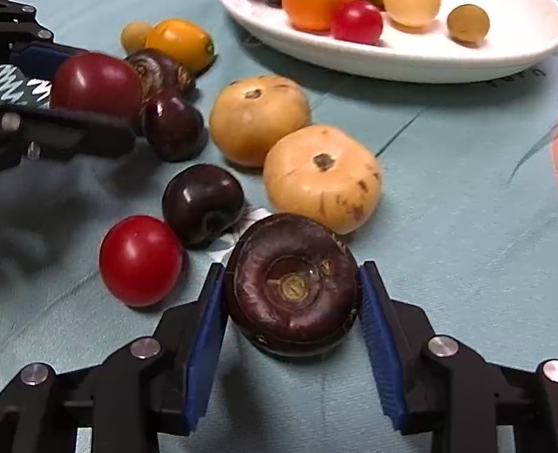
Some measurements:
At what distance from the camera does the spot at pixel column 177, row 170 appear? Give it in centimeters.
17.6 cm.
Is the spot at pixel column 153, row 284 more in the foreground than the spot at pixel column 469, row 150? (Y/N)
Y.
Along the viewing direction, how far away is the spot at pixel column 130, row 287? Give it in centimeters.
12.4 cm.
